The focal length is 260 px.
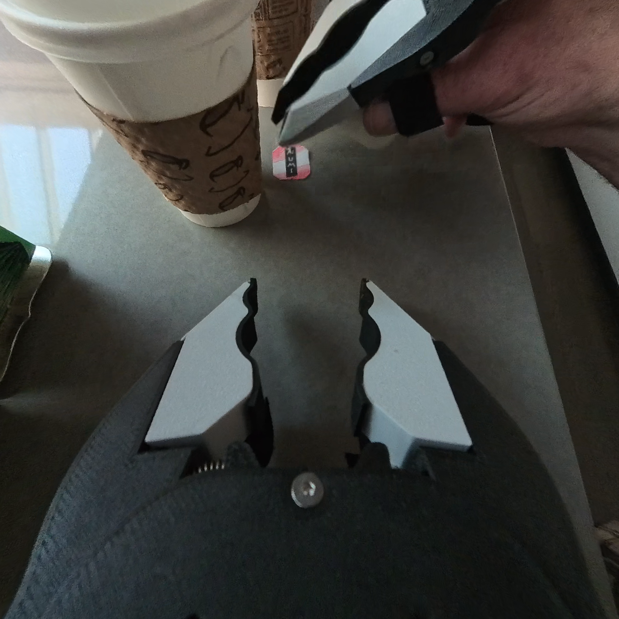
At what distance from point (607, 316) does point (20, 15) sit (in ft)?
6.587

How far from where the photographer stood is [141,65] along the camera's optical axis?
0.087m

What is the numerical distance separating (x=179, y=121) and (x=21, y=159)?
193 millimetres

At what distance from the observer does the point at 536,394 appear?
0.494ft

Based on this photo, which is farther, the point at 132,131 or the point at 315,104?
the point at 315,104

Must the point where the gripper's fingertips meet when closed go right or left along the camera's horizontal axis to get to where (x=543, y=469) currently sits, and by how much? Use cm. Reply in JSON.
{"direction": "right", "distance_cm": 5.0}

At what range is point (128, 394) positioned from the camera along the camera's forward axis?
0.238 ft

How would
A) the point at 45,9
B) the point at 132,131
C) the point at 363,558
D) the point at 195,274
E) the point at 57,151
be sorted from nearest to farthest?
the point at 363,558
the point at 45,9
the point at 132,131
the point at 195,274
the point at 57,151

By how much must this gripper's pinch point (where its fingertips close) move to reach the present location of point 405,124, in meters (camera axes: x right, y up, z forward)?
(0.057, 0.094, 0.002)

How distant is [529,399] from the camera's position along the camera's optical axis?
149 millimetres

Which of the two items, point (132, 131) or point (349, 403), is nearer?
point (132, 131)

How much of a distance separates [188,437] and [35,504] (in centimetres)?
14.2

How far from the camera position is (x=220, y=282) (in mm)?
170

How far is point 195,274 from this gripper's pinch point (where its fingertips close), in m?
0.079

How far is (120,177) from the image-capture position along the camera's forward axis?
196mm

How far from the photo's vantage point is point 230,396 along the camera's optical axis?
0.234ft

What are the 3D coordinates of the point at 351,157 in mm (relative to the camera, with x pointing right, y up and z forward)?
(34, 122, 207)

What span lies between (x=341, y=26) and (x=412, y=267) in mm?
146

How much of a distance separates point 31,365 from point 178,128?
0.515 ft

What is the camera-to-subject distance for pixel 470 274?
0.175 m

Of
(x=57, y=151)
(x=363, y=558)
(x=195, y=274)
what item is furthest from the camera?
(x=57, y=151)

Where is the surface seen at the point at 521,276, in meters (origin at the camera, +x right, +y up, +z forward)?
(0.143, 0.023, 0.175)

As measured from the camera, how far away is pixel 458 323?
164 mm

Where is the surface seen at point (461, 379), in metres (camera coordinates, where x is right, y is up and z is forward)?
(0.045, -0.021, 0.076)

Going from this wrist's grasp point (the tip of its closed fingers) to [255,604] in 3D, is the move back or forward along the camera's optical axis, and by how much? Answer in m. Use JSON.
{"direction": "back", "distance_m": 0.115}

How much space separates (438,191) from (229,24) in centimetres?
16.6

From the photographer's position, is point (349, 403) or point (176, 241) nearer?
point (349, 403)
